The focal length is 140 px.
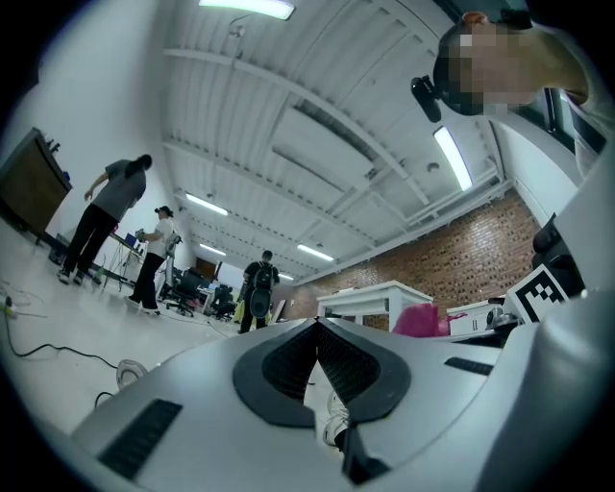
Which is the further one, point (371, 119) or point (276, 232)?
point (276, 232)

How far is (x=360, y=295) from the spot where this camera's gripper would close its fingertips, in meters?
0.911

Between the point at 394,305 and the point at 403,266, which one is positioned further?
the point at 403,266

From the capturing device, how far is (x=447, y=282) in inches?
77.96

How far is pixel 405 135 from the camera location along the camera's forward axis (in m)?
1.599

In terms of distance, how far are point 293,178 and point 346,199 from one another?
45.61 inches

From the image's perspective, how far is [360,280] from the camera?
12.714ft

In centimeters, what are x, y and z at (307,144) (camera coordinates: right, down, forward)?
(-8.2, -142.0, 177.5)

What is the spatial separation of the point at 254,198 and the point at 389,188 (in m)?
2.969

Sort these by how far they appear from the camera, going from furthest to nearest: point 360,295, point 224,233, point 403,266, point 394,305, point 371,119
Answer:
point 224,233, point 403,266, point 371,119, point 360,295, point 394,305

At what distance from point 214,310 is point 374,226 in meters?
5.554

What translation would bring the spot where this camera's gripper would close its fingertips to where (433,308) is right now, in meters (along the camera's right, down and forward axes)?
(0.149, 0.027, 0.039)

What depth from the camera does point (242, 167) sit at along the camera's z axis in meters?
2.579

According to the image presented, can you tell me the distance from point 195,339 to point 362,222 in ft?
12.377

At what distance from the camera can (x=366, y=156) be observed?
2049 millimetres

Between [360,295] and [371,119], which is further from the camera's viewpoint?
[371,119]

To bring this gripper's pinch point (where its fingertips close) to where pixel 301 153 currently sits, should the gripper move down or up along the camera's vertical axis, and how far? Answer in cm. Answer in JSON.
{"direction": "up", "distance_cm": 149.4}

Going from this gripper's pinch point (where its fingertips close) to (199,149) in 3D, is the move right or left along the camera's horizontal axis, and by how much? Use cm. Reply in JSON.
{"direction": "left", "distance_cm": 231.0}

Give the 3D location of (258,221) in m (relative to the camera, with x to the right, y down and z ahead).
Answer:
(-1.550, -0.736, 4.017)

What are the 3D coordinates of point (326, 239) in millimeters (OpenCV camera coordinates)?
(398, -217, 4321)

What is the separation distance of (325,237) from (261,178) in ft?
7.732

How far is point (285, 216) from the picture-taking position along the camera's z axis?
368.2 centimetres

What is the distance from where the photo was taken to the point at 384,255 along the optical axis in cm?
351.8

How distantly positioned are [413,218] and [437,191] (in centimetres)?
73.3

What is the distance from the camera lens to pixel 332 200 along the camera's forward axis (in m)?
3.025

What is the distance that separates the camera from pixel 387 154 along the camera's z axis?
1830mm

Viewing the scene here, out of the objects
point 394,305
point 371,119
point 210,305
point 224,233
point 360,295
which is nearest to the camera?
point 394,305
